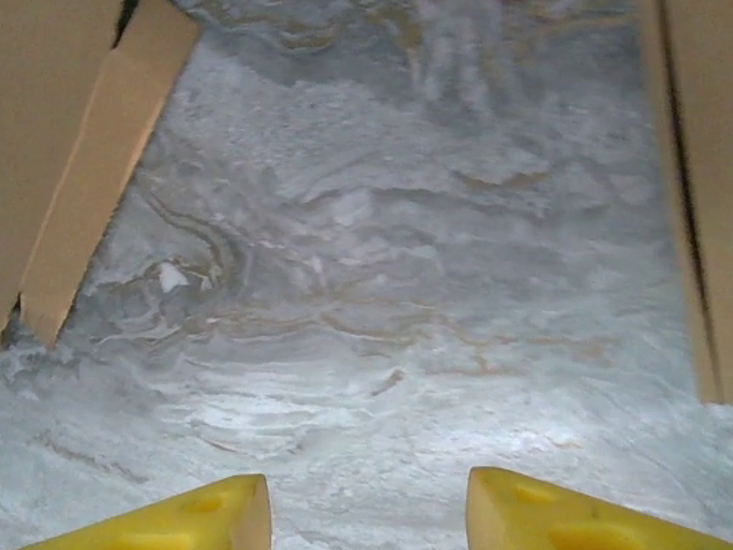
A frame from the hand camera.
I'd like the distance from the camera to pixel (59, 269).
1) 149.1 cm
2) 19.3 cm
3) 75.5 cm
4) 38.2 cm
4
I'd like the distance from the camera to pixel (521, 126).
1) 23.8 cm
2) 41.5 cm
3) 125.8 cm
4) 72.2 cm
1
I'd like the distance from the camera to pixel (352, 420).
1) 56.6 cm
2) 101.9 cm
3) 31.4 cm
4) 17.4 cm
3
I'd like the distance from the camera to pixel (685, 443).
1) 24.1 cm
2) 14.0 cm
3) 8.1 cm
1
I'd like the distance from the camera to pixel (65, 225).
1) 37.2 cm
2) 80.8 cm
1
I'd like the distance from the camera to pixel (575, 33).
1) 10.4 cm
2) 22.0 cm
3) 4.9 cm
2
